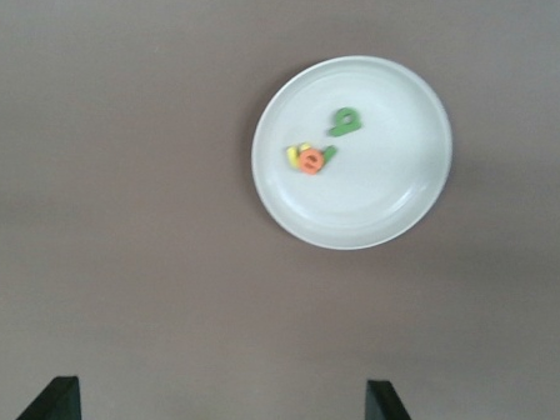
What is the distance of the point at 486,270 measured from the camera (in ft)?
1.831

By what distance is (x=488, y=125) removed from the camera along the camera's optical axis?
1.657ft

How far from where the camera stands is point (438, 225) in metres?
0.541

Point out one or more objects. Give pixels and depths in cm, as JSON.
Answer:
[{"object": "beige plate", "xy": [394, 175], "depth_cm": 51.7}]

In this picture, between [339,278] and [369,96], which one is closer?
[369,96]

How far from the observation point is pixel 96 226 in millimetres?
539

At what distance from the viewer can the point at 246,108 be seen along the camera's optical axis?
0.497 m

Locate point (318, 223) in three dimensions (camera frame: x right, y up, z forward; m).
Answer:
(0.041, -0.014, 0.531)

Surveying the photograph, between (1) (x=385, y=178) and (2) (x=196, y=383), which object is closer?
(1) (x=385, y=178)

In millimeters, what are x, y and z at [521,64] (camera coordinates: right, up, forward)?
(238, 144, 485)

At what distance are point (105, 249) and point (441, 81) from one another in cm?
40.6

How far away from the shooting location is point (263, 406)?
0.621m

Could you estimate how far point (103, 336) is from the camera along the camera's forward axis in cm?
58.7

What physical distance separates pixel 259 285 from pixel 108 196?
0.651ft

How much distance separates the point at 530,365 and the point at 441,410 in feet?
0.400

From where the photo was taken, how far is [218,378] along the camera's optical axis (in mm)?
606

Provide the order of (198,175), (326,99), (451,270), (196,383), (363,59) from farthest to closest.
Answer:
(196,383) > (451,270) > (198,175) > (326,99) > (363,59)

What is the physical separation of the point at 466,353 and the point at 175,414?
378 mm
